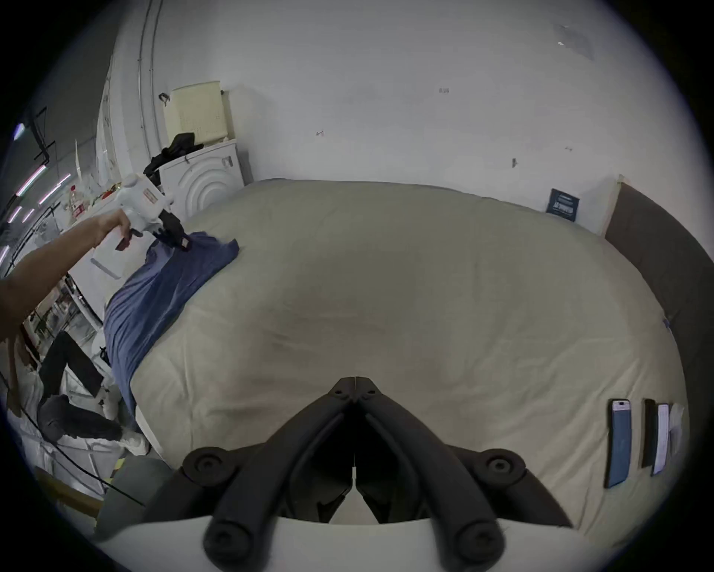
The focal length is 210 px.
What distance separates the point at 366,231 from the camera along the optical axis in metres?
0.509

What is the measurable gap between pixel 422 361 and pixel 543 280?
13.42 inches

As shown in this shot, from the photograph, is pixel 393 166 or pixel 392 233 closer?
pixel 392 233

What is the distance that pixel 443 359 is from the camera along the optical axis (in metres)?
0.245

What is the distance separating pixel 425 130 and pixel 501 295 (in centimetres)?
84.1

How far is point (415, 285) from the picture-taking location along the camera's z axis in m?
0.351

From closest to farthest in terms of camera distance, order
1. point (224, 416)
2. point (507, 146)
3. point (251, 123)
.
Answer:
point (224, 416) < point (507, 146) < point (251, 123)

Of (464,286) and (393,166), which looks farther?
(393,166)

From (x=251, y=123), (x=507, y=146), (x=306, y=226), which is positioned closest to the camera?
(x=306, y=226)

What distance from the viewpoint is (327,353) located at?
264 millimetres

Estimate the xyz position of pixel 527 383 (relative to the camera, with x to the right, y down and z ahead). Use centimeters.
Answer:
(22.2, 12.6, 19.8)

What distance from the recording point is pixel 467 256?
1.339ft

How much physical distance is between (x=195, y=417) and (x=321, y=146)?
1238 mm

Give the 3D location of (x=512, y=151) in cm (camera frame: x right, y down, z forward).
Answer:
(68.1, -59.4, 63.5)

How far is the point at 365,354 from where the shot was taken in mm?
261

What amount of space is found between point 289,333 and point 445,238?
398 millimetres

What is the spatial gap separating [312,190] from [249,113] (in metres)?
0.886

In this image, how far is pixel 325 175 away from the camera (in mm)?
1099

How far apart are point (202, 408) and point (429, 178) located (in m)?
1.115

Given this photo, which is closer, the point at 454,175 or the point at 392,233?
the point at 392,233

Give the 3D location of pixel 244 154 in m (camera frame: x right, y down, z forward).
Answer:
(-0.816, -0.957, 1.205)

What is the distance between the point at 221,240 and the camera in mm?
548

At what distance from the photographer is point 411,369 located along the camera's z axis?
0.240 metres
